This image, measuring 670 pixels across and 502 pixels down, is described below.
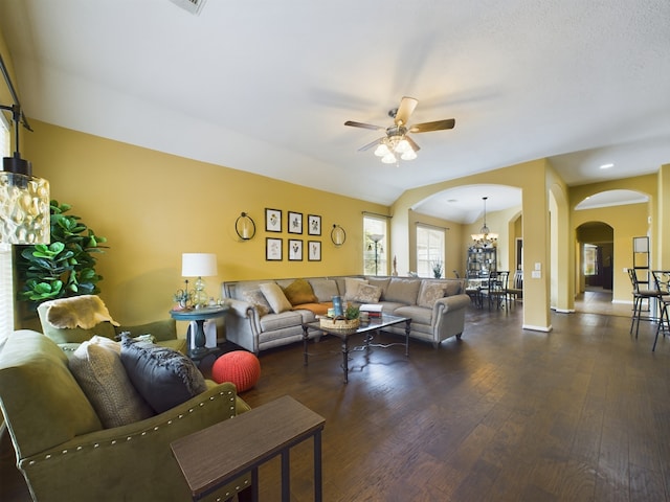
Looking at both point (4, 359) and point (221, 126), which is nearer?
point (4, 359)

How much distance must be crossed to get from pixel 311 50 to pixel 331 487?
3085 mm

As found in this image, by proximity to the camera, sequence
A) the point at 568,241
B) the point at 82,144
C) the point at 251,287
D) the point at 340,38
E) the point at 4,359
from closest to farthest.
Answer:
the point at 4,359 → the point at 340,38 → the point at 82,144 → the point at 251,287 → the point at 568,241

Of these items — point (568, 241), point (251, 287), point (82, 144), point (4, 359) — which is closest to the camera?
point (4, 359)

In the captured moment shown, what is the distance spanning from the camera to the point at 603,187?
604cm

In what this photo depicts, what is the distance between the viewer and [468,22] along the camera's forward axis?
1.97 m

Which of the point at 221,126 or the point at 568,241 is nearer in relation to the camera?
the point at 221,126

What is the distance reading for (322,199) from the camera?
554 cm

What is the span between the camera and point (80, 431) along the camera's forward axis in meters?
1.01

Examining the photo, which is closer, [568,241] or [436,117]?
[436,117]

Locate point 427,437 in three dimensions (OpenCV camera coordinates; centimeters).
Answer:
(65, 132, 190)

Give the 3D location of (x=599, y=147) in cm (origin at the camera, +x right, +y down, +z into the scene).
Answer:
(416, -162, 424)

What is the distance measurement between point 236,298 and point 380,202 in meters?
4.20

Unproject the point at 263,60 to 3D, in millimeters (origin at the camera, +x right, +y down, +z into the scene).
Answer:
(-628, -1673, 2357)

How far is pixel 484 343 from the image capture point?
13.1ft

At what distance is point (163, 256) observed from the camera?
11.7 ft

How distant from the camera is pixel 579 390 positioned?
8.37ft

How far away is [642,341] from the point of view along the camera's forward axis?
3967mm

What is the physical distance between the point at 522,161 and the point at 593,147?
2.97ft

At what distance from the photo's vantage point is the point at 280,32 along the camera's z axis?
2.08 meters

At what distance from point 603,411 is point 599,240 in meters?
11.7

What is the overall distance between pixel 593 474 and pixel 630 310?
24.9ft

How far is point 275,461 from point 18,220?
70.4 inches
